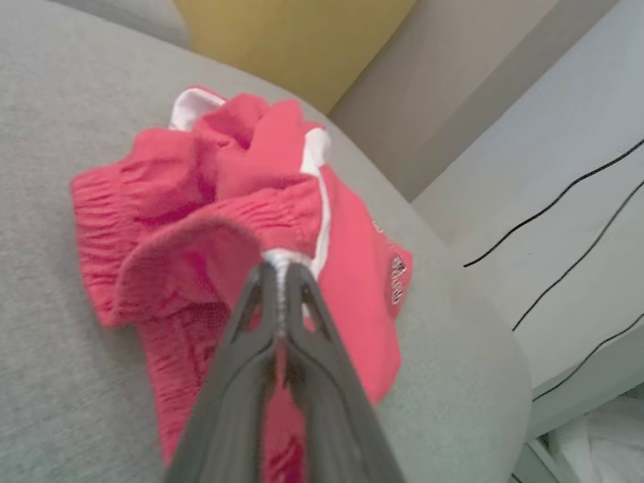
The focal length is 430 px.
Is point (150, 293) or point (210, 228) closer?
point (210, 228)

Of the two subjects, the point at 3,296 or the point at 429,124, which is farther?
the point at 429,124

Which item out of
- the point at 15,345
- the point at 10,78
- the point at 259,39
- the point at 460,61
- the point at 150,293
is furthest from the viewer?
the point at 460,61

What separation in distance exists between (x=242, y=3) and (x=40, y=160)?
1.788ft

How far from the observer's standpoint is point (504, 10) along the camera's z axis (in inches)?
29.29

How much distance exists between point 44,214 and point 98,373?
0.070 metres

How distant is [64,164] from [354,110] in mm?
746

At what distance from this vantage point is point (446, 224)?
1038 millimetres

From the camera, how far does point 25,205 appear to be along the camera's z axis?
158 millimetres

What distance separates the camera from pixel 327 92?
0.854m

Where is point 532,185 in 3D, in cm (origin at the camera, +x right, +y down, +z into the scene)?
(44.2, -11.9, 94.9)

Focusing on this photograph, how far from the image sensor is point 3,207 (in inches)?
5.91

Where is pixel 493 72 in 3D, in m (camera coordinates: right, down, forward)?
(0.296, -0.294, 0.773)

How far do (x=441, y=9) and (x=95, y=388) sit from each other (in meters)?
0.852

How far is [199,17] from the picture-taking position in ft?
2.094

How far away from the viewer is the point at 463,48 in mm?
781

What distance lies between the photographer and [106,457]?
4.93 inches

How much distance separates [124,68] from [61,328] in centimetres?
23.6

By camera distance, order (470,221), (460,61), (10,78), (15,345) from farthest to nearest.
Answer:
1. (470,221)
2. (460,61)
3. (10,78)
4. (15,345)

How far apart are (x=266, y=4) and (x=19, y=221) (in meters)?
0.591

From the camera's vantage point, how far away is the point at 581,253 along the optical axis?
87.1cm

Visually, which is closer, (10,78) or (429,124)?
(10,78)

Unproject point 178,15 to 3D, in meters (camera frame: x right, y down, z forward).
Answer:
(-0.220, -0.347, 0.636)
